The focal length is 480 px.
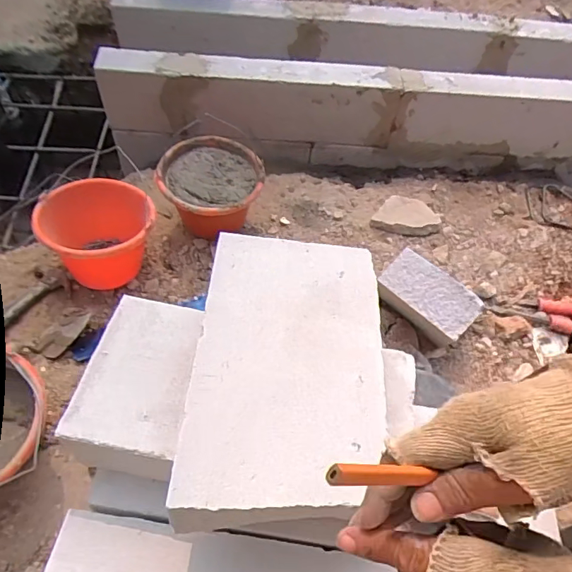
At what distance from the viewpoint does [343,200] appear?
52.21 inches

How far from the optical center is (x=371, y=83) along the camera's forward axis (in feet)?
4.284

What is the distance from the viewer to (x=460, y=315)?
965mm

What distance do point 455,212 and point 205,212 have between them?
0.711 m

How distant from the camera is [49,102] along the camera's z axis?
202.5cm

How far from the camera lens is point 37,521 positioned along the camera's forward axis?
83.7cm

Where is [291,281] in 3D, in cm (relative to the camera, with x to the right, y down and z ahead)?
(0.6, -0.5, 57.8)

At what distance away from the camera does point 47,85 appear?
1.975 meters

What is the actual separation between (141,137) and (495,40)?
1113mm

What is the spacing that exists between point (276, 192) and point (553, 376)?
43.07 inches

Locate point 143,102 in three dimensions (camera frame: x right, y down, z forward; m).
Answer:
(-0.401, -0.518, 1.361)

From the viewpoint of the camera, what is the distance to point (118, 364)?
23.48 inches

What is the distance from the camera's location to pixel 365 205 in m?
1.321

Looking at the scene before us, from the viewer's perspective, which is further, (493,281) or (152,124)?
(152,124)

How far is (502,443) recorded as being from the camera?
268 mm

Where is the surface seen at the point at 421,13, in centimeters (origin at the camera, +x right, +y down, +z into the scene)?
(42.4, -85.5, 151.5)

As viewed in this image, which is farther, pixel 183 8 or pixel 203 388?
pixel 183 8

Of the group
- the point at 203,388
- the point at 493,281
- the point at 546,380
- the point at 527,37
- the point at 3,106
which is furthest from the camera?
the point at 3,106

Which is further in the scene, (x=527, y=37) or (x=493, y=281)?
(x=527, y=37)

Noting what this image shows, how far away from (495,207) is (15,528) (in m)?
1.351

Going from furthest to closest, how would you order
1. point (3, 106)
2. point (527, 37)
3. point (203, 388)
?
1. point (3, 106)
2. point (527, 37)
3. point (203, 388)

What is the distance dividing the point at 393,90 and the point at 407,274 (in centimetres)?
58.5

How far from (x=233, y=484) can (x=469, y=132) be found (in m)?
1.304
